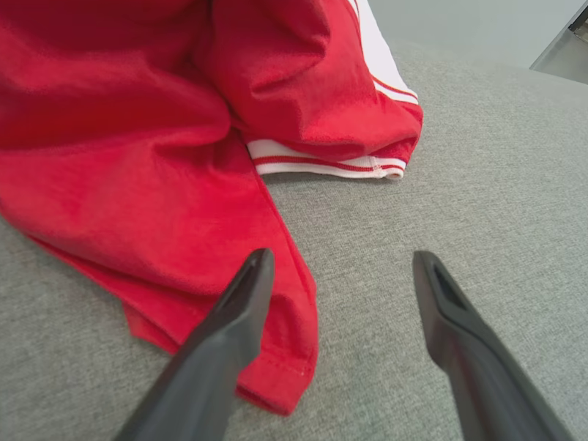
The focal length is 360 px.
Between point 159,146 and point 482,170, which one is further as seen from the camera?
point 482,170

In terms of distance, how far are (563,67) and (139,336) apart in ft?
10.753

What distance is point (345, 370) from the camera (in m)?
0.133

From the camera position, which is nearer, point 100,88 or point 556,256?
point 100,88

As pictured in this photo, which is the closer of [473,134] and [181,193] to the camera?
[181,193]

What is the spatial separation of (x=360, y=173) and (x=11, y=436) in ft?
0.558

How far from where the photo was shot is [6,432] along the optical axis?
10.7 centimetres

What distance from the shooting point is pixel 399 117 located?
0.190m

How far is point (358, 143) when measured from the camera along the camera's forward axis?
6.61 inches

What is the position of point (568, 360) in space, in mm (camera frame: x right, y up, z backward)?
(139, -71, -165)

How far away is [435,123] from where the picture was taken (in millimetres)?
262

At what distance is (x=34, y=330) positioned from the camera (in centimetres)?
12.3

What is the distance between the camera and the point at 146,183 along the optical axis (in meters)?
0.130

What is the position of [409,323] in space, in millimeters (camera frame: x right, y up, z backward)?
(51, -45, -152)

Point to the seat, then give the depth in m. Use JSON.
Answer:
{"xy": [520, 223], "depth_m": 0.220}

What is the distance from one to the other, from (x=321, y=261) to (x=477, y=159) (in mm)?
164

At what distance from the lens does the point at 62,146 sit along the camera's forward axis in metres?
0.130
